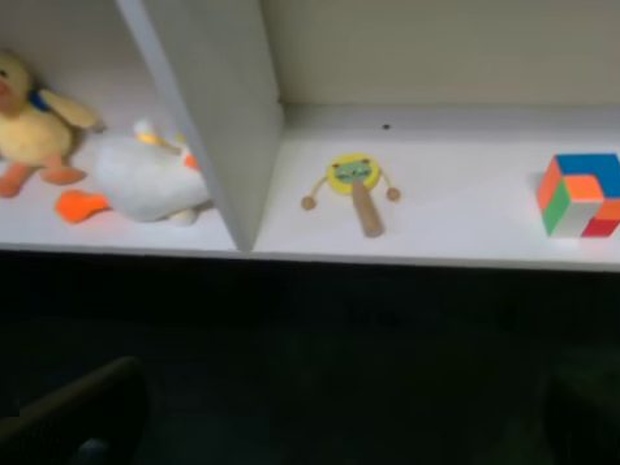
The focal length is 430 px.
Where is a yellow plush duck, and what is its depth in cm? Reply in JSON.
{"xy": [18, 111], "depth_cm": 40.1}
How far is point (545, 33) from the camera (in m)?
0.396
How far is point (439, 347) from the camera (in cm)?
41.0
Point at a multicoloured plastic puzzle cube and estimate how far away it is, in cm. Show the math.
Position in the image: (585, 190)
Edge pixels: (587, 154), (587, 236)
Size in pixels = 236 - 154 = 82 px
Actual size: about 6.7 cm
Distance = focal length * actual size / size in pixels = 430 * 6.7 / 82 = 35.1 cm
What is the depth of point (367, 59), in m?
0.427
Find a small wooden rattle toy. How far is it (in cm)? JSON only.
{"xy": [354, 171], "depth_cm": 40.7}
